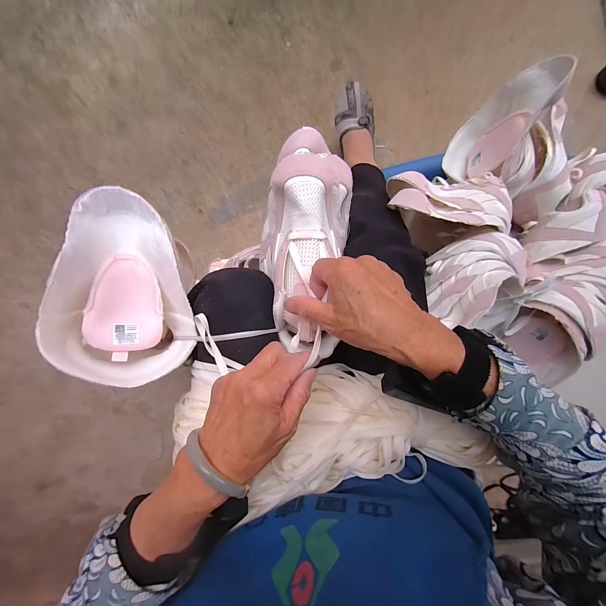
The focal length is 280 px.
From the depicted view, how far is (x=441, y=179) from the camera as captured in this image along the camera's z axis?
538 millimetres

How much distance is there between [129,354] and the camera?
35.8cm

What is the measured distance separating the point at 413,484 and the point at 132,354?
0.37 metres

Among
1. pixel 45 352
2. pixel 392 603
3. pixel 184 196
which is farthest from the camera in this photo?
pixel 184 196

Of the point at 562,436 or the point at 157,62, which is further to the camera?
the point at 157,62

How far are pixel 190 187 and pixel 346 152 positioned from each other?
0.40m

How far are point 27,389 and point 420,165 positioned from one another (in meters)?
1.12

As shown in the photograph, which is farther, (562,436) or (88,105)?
(88,105)

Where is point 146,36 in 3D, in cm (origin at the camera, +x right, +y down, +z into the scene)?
(-39.6, -67.9, 76.3)

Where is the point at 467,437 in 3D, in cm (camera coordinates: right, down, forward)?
(16.6, 13.5, 26.8)

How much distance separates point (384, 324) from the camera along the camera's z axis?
21.0 cm

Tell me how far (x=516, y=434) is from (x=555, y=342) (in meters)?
0.36

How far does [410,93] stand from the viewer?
70.9 centimetres

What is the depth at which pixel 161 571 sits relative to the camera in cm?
21.0

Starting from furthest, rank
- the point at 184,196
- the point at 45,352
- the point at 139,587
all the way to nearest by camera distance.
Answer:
the point at 184,196 → the point at 45,352 → the point at 139,587

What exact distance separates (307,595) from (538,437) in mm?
204

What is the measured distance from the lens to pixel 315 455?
0.952ft

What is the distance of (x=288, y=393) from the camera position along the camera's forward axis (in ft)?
0.80

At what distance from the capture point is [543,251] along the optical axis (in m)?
0.48

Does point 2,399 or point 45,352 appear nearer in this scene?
point 45,352

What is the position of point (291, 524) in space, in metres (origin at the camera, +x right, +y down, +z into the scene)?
(-0.010, 0.206, 0.254)

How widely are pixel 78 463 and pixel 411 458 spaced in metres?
0.89

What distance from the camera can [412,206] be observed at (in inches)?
15.89
